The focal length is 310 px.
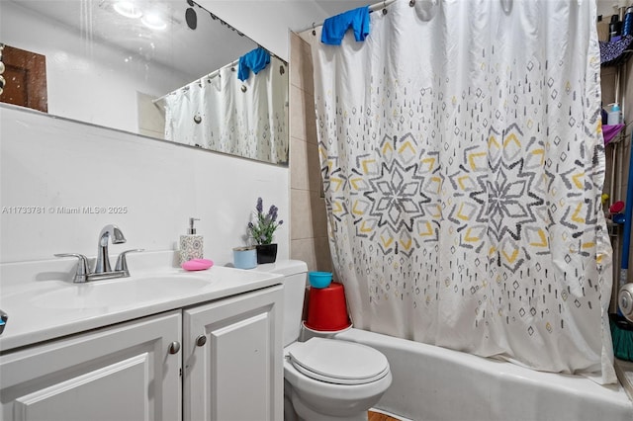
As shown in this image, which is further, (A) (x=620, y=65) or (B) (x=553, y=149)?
(A) (x=620, y=65)

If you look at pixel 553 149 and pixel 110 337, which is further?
pixel 553 149

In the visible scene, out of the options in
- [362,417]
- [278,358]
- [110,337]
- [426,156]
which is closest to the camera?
[110,337]

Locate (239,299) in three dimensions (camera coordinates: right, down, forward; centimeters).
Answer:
(-21, 25, 88)

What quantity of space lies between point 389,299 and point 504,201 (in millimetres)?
761

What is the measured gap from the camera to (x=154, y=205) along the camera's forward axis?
1.17 metres

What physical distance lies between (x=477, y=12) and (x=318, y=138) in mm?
972

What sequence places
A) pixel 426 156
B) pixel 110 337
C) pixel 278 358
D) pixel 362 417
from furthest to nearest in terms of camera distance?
pixel 426 156 > pixel 362 417 > pixel 278 358 > pixel 110 337

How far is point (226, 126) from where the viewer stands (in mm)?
1475

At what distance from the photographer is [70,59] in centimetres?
96

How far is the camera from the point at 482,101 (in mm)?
1458

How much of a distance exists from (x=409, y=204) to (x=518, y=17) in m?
0.95

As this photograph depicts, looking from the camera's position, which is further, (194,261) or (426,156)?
(426,156)

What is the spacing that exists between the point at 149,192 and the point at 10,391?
749 millimetres

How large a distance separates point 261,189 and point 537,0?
1.51 m

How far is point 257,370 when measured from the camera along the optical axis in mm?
939

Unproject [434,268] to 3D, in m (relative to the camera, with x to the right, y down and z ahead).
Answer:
(0.59, 0.29, 1.58)

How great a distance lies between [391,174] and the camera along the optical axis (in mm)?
1688

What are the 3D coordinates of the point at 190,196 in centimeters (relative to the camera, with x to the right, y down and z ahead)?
(-52, -6, 129)

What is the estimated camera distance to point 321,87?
1.85m

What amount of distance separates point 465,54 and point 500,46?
146mm

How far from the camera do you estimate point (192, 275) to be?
1.06 metres

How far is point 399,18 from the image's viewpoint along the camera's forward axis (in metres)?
1.64
